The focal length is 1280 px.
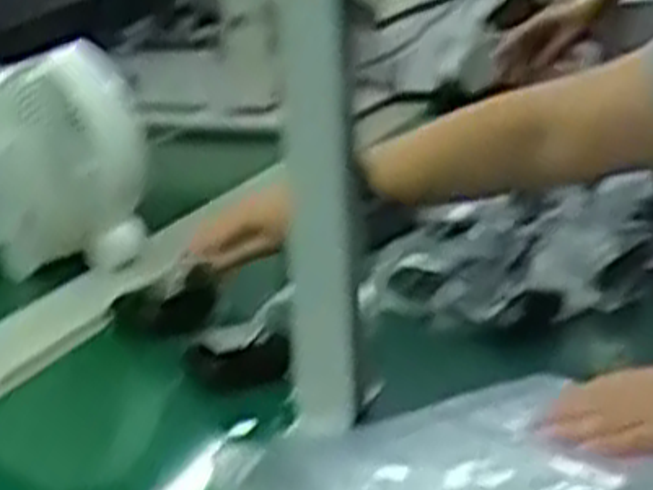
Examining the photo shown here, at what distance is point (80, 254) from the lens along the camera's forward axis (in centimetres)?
128.7

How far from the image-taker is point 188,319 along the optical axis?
47.00 inches

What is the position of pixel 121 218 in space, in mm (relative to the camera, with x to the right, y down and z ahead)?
(-208, -26, 1288)

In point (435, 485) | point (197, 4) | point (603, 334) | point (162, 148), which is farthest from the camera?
point (197, 4)

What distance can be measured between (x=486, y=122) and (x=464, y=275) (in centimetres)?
15.3

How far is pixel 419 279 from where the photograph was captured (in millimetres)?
1079

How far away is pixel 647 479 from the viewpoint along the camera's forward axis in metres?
0.76

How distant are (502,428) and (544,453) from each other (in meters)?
0.05

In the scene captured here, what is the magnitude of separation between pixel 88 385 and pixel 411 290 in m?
0.35

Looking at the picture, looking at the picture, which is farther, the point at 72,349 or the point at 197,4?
the point at 197,4

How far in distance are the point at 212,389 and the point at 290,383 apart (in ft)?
0.26

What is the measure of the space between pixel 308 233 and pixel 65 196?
461 millimetres

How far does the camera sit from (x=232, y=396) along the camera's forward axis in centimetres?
99.4

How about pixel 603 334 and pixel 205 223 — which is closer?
pixel 603 334

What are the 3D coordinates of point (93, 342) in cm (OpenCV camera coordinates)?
(-21.8, 9.1, 118.8)

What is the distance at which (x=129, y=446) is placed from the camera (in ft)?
4.21

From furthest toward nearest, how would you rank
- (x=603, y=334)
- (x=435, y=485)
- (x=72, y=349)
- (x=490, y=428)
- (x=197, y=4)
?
(x=197, y=4) → (x=72, y=349) → (x=603, y=334) → (x=490, y=428) → (x=435, y=485)

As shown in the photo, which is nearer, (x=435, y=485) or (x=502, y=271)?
(x=435, y=485)

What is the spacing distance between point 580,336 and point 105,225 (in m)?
0.50

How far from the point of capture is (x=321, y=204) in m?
0.87

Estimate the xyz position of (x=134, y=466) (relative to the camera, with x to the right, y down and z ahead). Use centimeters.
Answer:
(-19.8, 22.8, 130.6)

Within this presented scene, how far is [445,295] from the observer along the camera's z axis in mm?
1081

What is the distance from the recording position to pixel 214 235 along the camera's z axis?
4.037 ft
